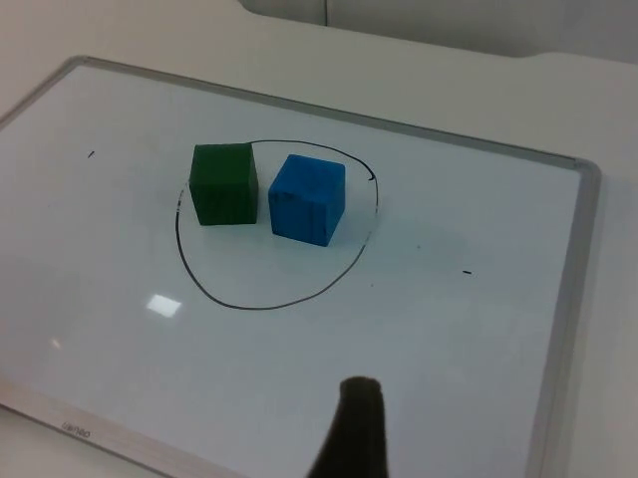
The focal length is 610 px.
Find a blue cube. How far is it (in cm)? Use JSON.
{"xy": [306, 193], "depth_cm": 47.2}
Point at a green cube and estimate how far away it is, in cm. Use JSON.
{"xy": [222, 183], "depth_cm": 48.7}
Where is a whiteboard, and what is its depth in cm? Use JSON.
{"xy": [455, 308], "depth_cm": 46.1}
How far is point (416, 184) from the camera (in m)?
0.555
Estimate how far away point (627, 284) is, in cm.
47.6
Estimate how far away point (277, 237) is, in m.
0.515
